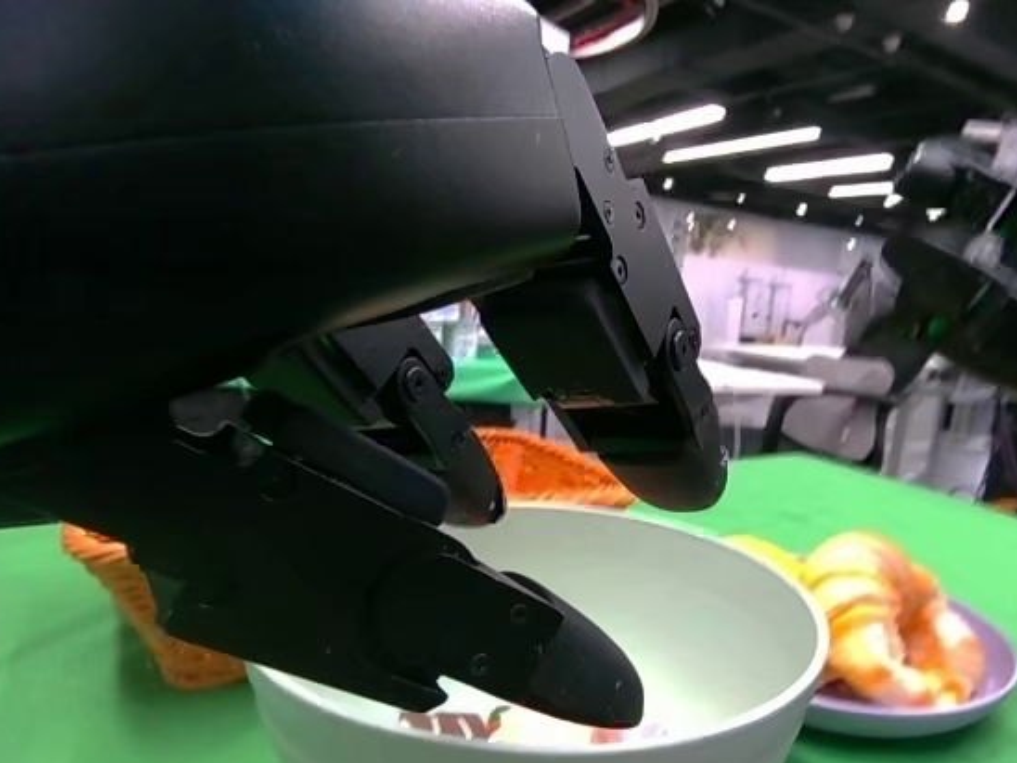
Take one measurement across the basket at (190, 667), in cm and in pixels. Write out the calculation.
Physical span: about 10.0 cm
Edge pixels: (63, 531), (218, 686)
Span in the image = sqrt((218 - 63)^2 + (686 - 531)^2) = 219 px
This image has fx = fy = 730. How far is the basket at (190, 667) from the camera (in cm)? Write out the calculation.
Distance from the camera = focal length * physical span / span in the image = 730 * 10.0 / 219 = 33.3 cm
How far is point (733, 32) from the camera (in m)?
4.718
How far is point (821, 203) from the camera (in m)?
5.644
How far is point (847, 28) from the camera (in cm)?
445.9
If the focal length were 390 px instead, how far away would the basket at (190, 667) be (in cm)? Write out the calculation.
Distance from the camera = focal length * physical span / span in the image = 390 * 10.0 / 219 = 17.8 cm
